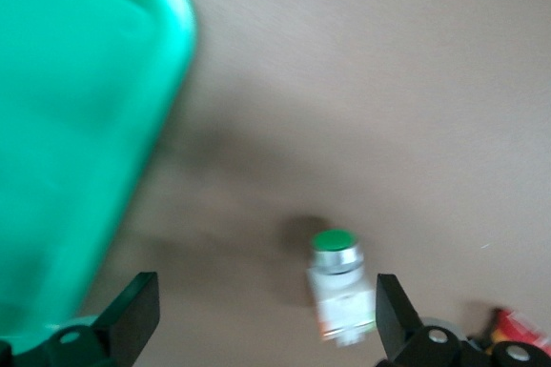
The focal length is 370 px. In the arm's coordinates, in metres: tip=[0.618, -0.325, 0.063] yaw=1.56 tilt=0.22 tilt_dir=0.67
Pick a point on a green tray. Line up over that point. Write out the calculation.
Green tray: pixel (91, 23)
Going straight down, the gripper lands at: (259, 212)
Error right in the picture ≈ -0.084 m
Error up in the picture ≈ 0.115 m
Picture right, in the arm's axes = (cos(yaw), sin(yaw)) = (cos(1.56), sin(1.56)) = (0.011, 1.000)
Picture up, in the arm's axes = (-sin(yaw), cos(yaw)) = (-1.000, 0.011)
Move = error right * picture right + error up * picture up = -0.084 * (0.011, 1.000) + 0.115 * (-1.000, 0.011) = (-0.116, -0.083) m
New position = tip + move = (0.618, -0.325) + (-0.116, -0.083) = (0.502, -0.408) m
Distance to move = sqrt((-0.116)^2 + (-0.083)^2) = 0.143 m
Lined up before moving (within 0.02 m)? 0.143 >= 0.02, so no
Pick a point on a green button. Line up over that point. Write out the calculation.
Green button: pixel (330, 240)
Going straight down, the gripper lands at: (259, 212)
Error right in the picture ≈ 0.043 m
Error up in the picture ≈ -0.018 m
Picture right, in the arm's axes = (cos(yaw), sin(yaw)) = (cos(1.56), sin(1.56)) = (0.011, 1.000)
Picture up, in the arm's axes = (-sin(yaw), cos(yaw)) = (-1.000, 0.011)
Move = error right * picture right + error up * picture up = 0.043 * (0.011, 1.000) + (-0.018) * (-1.000, 0.011) = (0.018, 0.043) m
New position = tip + move = (0.618, -0.325) + (0.018, 0.043) = (0.636, -0.282) m
Distance to move = sqrt(0.018^2 + 0.043^2) = 0.047 m
Lined up before moving (within 0.02 m)? 0.047 >= 0.02, so no
